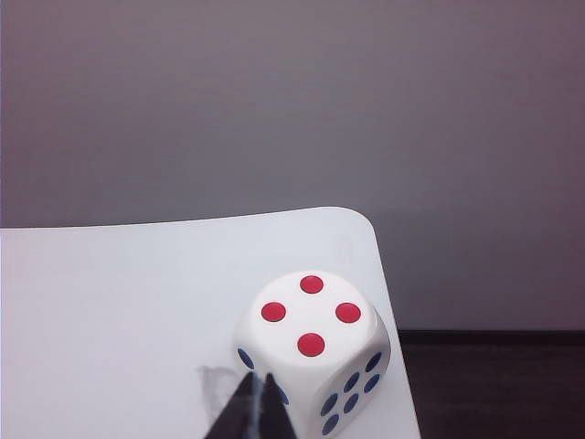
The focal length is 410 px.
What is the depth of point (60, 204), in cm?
88.3
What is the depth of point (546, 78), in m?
0.701
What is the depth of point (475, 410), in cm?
101.2
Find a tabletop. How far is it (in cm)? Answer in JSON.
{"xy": [120, 311], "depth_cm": 38.6}
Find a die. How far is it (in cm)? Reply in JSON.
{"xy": [313, 351], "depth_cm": 24.5}
